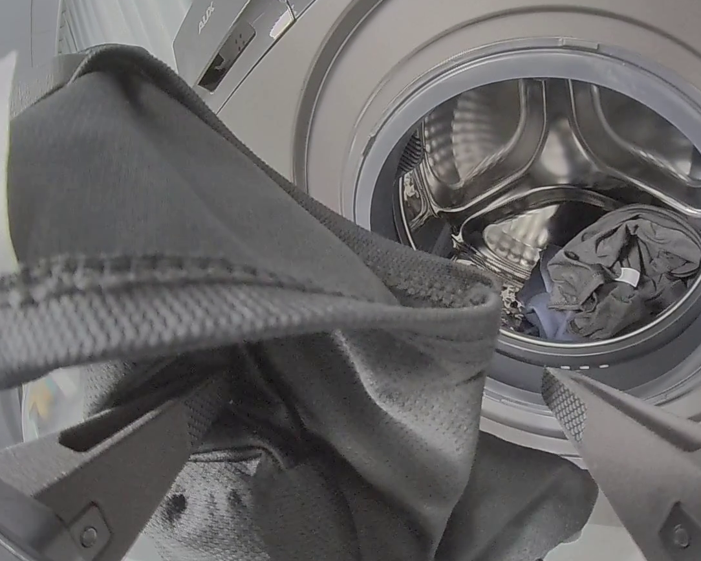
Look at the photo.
> The perforated steel drum at pixel (531, 160) — depth, in metres? Format: JSON
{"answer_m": 0.430}
> depth from camera for the spot at pixel (653, 44)
Report lengths in metres. Format: JSON
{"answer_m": 0.101}
> How far off is the spot at pixel (338, 67) from whoever took this picture, in metres? Format: JSON
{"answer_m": 0.223}
> I want to know how far the spot at pixel (338, 67) is from the perforated steel drum at pixel (531, 160). Report lengths in metres. Format: JSON
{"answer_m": 0.349}
> Please report the distance between the lens and the spot at pixel (536, 175). Report lengths in metres. Format: JSON
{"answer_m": 0.442}
> I'd like to know which is nearer the camera: the spot at pixel (581, 51) or the spot at pixel (378, 215). Format: JSON
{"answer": "spot at pixel (581, 51)"}
